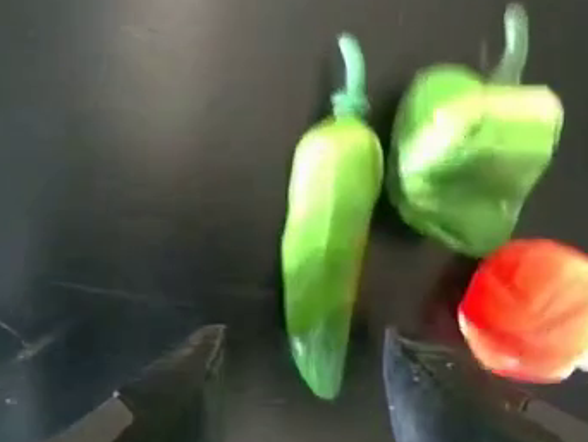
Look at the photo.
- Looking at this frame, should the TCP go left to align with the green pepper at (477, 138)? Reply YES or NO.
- NO
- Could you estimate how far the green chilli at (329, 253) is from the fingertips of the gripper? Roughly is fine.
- Around 2 cm
